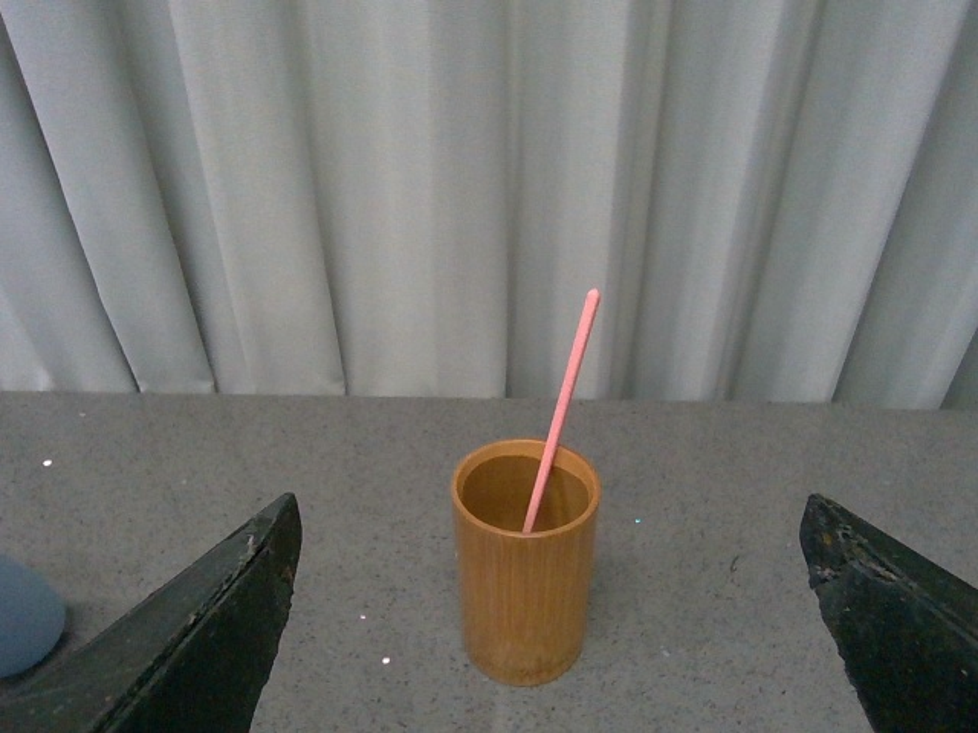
[INFO] fingertip plane to the holder located at column 523, row 573 (mm): 148
[INFO] lateral correction for the chopstick located at column 561, row 410: right
[INFO] Gripper-view vertical move to the holder located at column 523, row 573: down
[INFO] depth of the chopstick located at column 561, row 410 (mm): 356
